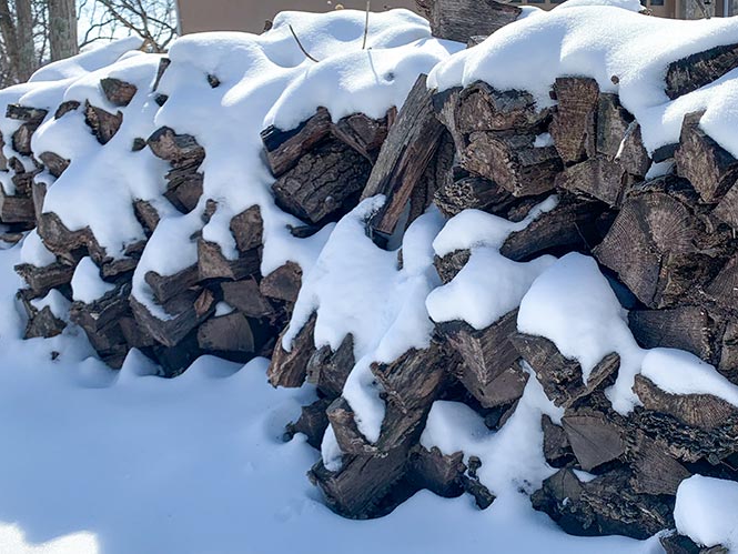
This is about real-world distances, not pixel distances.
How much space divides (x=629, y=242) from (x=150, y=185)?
8.96 feet

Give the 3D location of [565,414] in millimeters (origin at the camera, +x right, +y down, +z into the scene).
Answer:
(639, 448, 2423)

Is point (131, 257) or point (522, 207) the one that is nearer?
point (522, 207)

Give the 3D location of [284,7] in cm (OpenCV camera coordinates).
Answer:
(-90, -289, 806)

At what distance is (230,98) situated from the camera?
13.2ft

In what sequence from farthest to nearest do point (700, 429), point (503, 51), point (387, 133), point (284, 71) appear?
1. point (284, 71)
2. point (387, 133)
3. point (503, 51)
4. point (700, 429)

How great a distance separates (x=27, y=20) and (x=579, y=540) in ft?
31.9

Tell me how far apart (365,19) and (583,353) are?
304 cm

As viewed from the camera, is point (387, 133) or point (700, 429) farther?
point (387, 133)

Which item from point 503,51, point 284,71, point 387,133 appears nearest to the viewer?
point 503,51

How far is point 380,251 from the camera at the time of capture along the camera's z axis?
320 centimetres

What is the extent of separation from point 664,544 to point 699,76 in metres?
1.31

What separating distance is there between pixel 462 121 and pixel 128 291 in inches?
89.3

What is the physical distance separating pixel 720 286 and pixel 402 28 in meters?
2.75

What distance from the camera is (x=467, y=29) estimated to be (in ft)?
13.2

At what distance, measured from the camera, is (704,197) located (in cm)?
196

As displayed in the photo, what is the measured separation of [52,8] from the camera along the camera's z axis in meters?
8.74

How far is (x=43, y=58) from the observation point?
43.3 feet

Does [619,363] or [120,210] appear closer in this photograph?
[619,363]

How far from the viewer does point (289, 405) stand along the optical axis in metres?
3.35

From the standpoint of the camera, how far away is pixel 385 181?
10.7 ft

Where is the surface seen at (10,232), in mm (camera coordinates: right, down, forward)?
(-2480, -307, 5250)

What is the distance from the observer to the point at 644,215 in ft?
7.19
